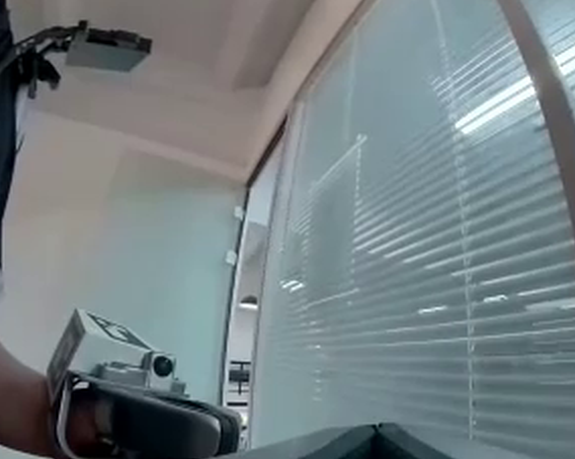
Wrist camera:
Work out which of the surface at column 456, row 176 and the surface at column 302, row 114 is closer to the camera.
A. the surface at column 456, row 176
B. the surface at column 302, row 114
A
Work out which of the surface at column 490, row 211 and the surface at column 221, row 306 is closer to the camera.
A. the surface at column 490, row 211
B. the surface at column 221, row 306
A
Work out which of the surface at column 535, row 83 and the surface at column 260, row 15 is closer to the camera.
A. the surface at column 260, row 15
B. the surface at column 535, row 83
B
